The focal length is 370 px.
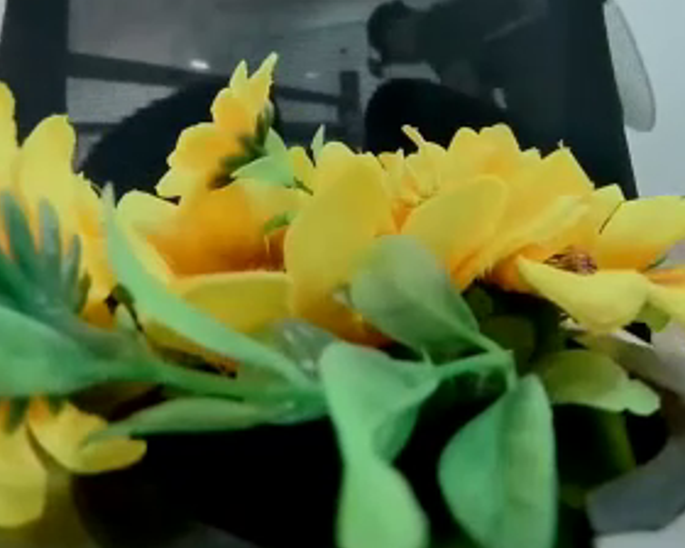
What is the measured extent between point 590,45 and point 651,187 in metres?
3.04

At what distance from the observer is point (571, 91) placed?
0.659ft

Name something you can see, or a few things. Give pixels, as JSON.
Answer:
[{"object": "blooms", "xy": [426, 228]}]

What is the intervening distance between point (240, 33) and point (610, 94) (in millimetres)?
259

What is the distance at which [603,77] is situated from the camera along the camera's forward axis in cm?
19.8

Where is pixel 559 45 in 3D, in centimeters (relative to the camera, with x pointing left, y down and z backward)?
(-15.3, -15.5, -19.6)

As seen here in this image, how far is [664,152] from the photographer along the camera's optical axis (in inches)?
82.71

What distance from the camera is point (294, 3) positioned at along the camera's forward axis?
186 mm

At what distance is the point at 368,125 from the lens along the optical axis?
0.20m

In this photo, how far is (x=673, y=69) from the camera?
71.67 inches

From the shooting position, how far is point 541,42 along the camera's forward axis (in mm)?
196

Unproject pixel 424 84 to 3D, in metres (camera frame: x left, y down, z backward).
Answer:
(-0.048, -0.114, -0.199)

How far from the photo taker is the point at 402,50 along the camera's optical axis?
19.6 centimetres

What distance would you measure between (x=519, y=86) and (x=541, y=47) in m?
0.04

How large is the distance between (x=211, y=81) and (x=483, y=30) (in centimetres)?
17.9
